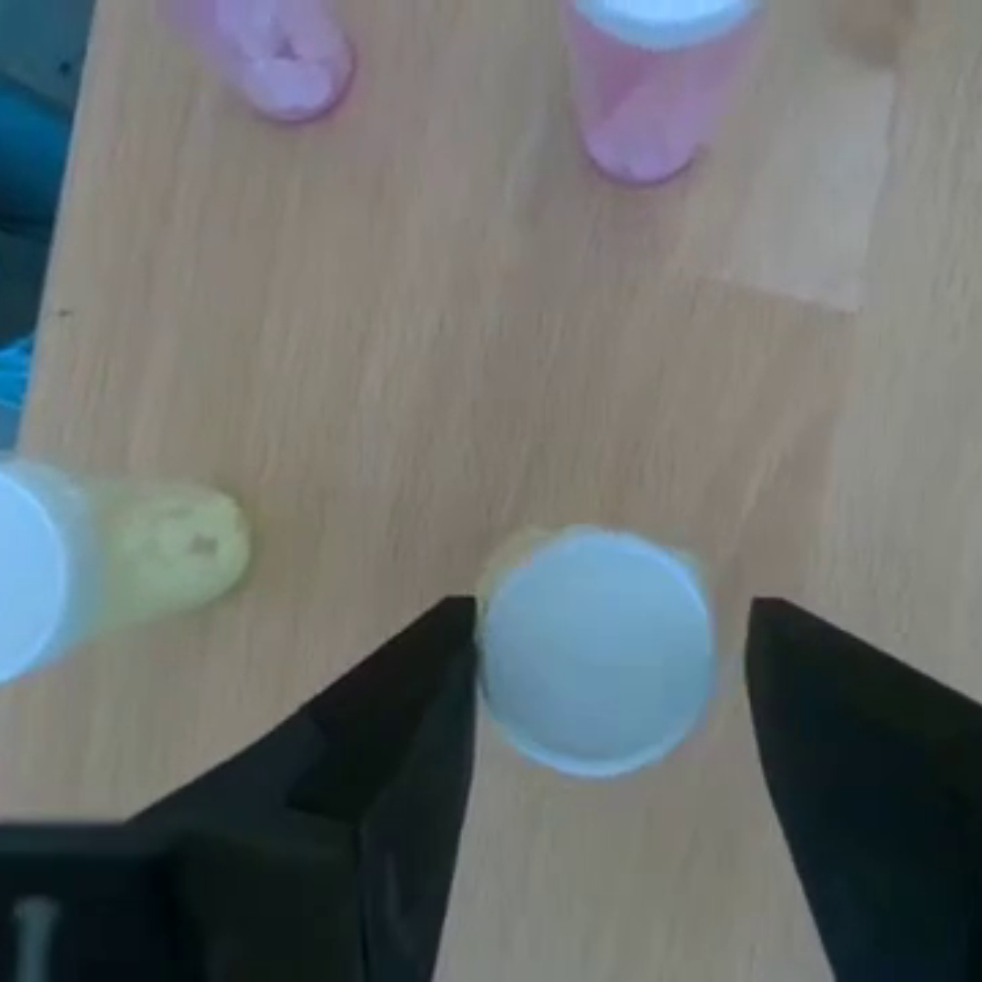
Right or left: which way to slide the gripper toward the yellow bottle at pixel 4,568? Reply in plain English.
=> Left.
How far are the pincers' tips from the white-capped bottle at pixel 596,650, in centimetres? Round it. Reply in plain English.
=> 2 cm in a straight line.
